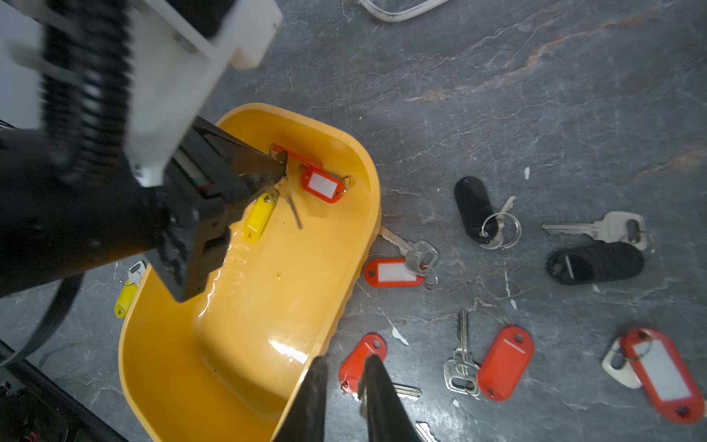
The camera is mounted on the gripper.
From where the picture was taken, the yellow tag located at (260, 216) is about 250mm away.
In the wrist camera view, aligning the jaws with the labelled red tag located at (323, 183) takes a move of 23mm to the left and 13mm up.
The left/right displacement of the keys located at (297, 218) relative to the tool tip is 49mm to the left.
Seen from the wrist camera, the box located at (236, 344) is offset from the fingertips by 108mm to the left.
